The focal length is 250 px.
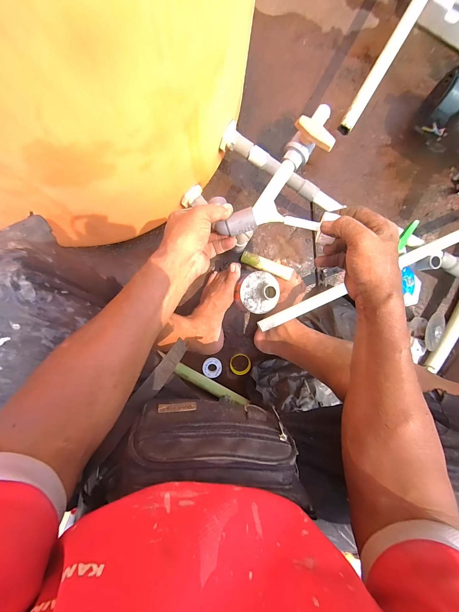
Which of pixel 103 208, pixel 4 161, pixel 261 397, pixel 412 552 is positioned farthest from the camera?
pixel 261 397

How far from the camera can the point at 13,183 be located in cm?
29.4

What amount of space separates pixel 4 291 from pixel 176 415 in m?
0.218

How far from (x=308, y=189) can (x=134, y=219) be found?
384 mm

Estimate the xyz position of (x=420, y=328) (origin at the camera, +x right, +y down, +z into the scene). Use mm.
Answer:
(482, 58, 618)

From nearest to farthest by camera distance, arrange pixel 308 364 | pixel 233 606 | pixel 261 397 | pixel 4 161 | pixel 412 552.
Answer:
pixel 233 606, pixel 412 552, pixel 4 161, pixel 308 364, pixel 261 397

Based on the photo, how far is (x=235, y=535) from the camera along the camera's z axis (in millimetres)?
187

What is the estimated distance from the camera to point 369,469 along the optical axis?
0.267m

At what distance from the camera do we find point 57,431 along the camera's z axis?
22.3 centimetres

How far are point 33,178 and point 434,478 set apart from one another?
544 millimetres

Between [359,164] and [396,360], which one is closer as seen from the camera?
[396,360]

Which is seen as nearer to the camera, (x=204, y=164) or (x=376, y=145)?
(x=204, y=164)

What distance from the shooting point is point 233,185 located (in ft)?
2.177

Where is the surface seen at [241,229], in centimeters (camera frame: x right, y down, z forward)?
(1.8, -11.6, 37.6)

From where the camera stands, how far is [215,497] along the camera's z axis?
20.1 centimetres

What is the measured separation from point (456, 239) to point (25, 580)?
0.845m

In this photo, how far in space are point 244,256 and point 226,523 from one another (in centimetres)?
54.7

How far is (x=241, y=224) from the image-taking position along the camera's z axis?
37.2 cm

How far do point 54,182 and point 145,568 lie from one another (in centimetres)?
39.7

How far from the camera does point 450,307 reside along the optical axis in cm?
70.6

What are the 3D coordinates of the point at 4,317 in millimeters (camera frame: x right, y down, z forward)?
(-220, 11, 244)

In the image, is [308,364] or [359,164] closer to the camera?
[308,364]

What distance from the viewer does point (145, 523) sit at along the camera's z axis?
171mm
